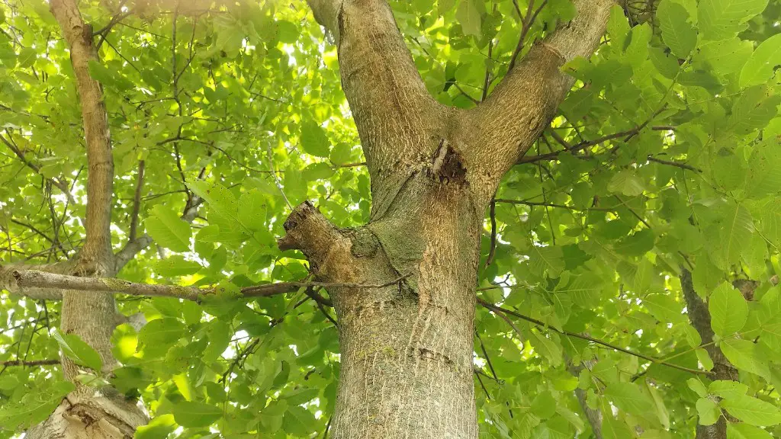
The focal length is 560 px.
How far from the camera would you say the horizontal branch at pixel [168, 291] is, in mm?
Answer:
About 838 millimetres.
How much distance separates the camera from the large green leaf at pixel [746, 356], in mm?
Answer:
About 977 millimetres.
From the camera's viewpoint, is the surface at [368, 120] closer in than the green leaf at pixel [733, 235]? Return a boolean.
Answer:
False
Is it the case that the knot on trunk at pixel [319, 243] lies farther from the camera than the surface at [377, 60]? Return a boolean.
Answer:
False
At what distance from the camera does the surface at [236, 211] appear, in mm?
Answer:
About 895 millimetres.
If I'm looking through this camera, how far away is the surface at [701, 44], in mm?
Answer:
About 995 millimetres.
